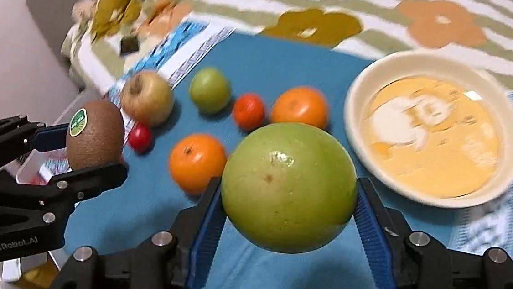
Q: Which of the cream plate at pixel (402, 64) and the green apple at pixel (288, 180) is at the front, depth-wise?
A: The green apple is closer to the camera.
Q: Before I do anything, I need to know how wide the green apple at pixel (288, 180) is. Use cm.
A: Probably around 4.9 cm.
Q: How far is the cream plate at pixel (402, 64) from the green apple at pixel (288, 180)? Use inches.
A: About 11.0 in apart.
